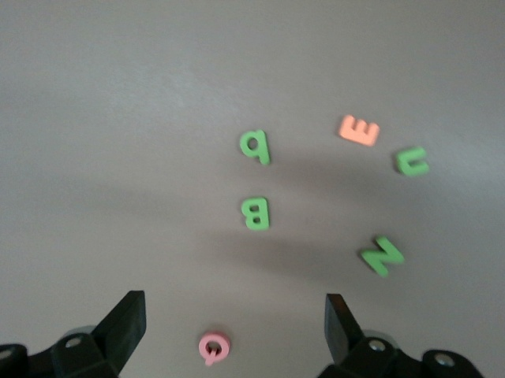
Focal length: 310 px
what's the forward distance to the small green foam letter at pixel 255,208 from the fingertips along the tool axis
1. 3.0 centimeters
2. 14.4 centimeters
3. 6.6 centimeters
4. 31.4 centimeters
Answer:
2
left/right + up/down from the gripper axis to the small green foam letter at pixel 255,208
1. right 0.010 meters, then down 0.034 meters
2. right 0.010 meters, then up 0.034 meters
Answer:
2
